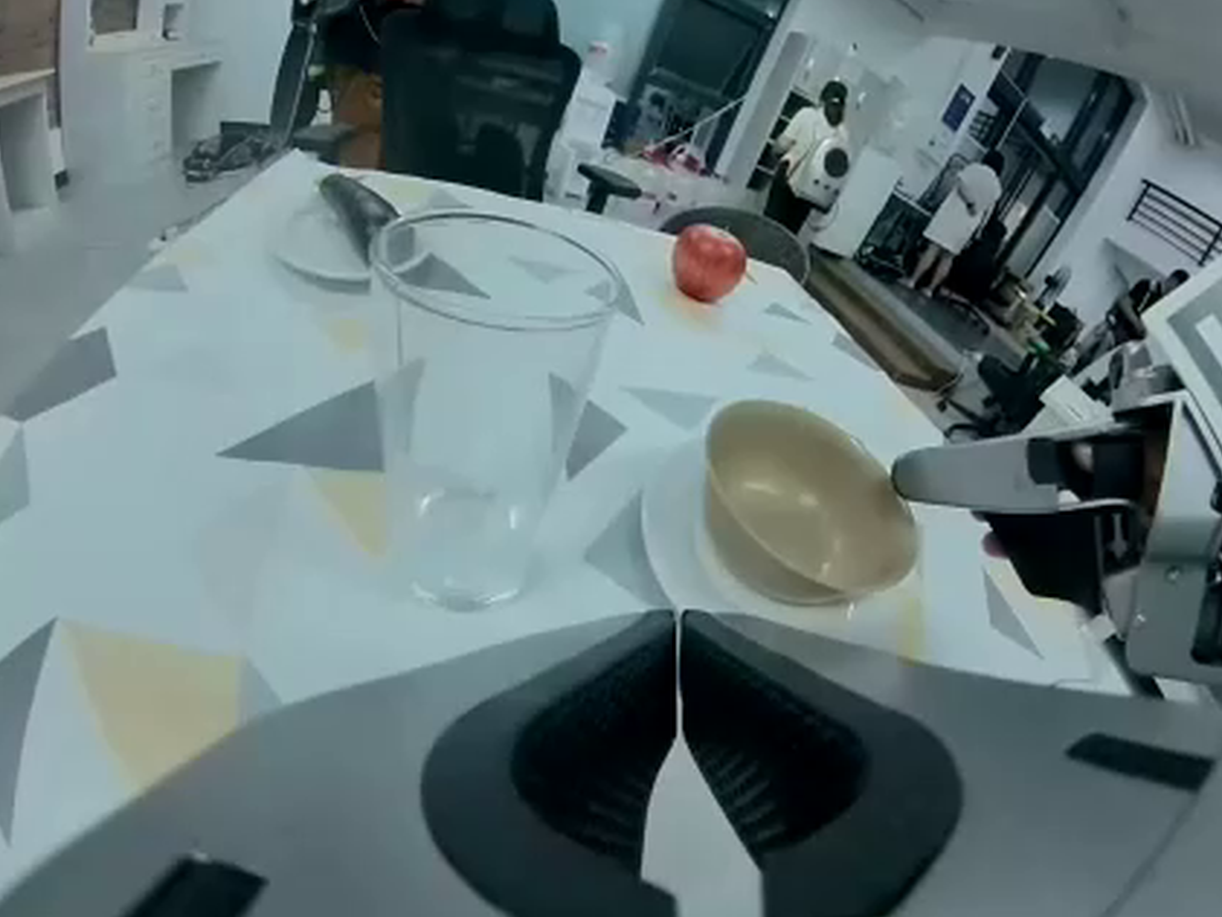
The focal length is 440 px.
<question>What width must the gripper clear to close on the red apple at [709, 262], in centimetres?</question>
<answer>About 7.5 centimetres.</answer>
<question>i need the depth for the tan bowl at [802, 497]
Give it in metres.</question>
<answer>About 0.243 metres.</answer>
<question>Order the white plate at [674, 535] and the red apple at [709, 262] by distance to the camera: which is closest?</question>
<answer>The white plate.</answer>
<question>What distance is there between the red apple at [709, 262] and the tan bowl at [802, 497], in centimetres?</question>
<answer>About 26.9 centimetres.</answer>
